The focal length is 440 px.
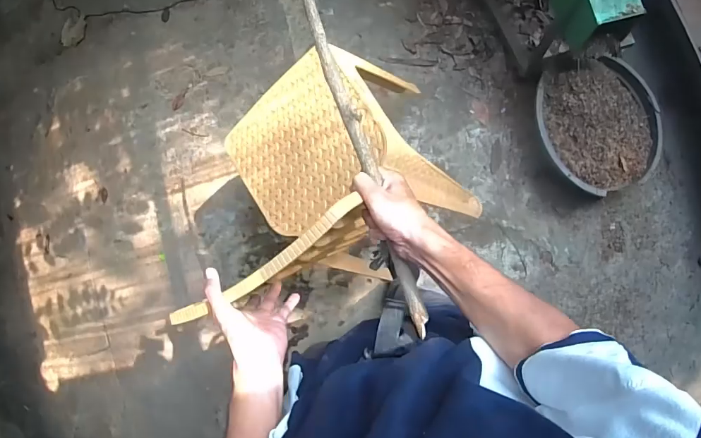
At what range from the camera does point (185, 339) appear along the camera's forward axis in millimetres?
1551

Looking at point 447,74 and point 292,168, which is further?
point 447,74

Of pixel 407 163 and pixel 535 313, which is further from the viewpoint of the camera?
pixel 407 163

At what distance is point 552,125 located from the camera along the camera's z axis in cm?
136.5

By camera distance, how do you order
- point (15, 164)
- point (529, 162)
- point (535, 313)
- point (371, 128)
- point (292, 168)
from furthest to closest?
point (15, 164)
point (529, 162)
point (292, 168)
point (371, 128)
point (535, 313)

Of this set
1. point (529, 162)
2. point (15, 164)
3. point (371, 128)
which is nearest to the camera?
point (371, 128)

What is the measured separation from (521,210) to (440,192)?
692 mm

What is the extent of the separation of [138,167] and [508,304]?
5.432 ft

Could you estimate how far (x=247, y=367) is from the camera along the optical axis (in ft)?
1.597

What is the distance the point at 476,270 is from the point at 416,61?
4.439 feet

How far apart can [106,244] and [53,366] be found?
0.718 metres

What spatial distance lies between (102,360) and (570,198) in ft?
6.711

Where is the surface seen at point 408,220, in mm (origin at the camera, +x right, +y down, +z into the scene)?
(63, 2, 476)

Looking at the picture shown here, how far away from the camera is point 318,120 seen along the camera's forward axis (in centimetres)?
93.6

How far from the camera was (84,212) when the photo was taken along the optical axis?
1655 mm

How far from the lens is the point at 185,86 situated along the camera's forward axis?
168.9cm

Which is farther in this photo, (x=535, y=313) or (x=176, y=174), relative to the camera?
(x=176, y=174)

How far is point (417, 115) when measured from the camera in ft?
5.310

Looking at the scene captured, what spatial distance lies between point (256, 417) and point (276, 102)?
2.408 ft

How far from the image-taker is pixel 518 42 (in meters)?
1.599

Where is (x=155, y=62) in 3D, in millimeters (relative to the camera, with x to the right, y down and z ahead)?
(-873, -704, 1727)

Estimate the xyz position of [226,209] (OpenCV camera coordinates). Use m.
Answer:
(-0.467, -0.035, 1.600)

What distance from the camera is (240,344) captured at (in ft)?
1.619
